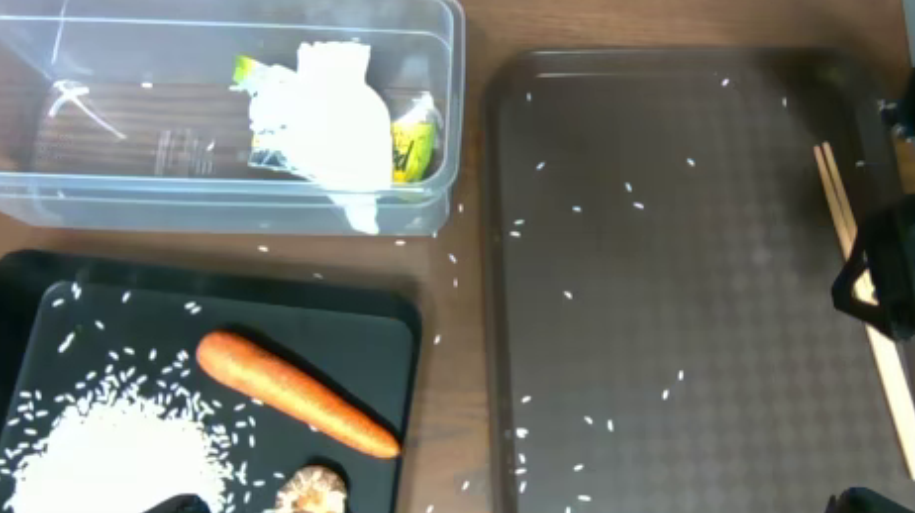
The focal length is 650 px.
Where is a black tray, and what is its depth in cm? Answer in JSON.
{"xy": [664, 260], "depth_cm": 44.8}
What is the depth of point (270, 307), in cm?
42.9
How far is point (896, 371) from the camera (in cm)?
43.2
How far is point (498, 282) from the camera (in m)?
0.44
